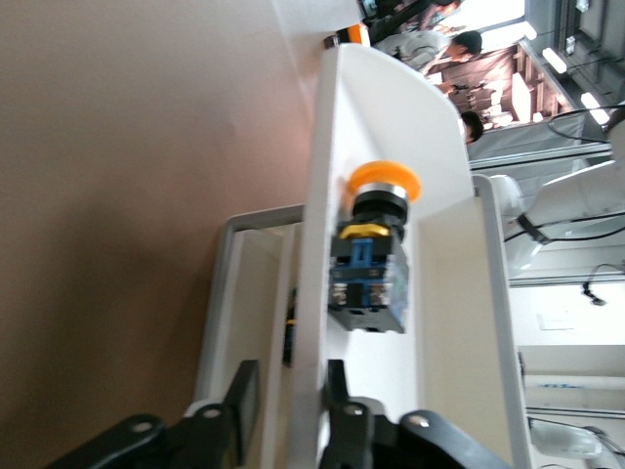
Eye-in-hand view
Guess how far the button @ (376, 254) is from the lens. In cm, please. A rough figure will do. Say it as you would aloud.

Seventeen centimetres

nearer the camera? the point at (15, 339) or the point at (208, 442)

The point at (208, 442)

How far back from the lens is the point at (550, 208)? In cm, please. A rough figure will do. Say it as you would aloud.

Seventy-six centimetres

